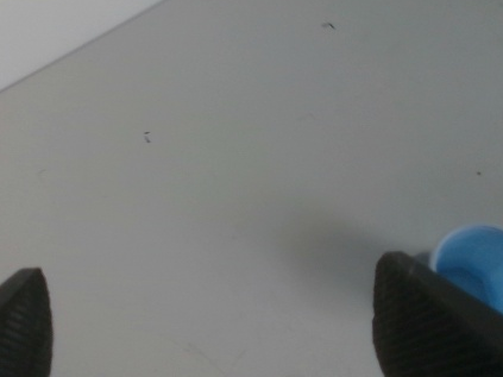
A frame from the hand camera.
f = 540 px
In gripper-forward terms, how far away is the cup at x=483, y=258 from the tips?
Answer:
Looks like 0.249 meters.
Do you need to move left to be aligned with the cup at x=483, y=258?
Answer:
Nope
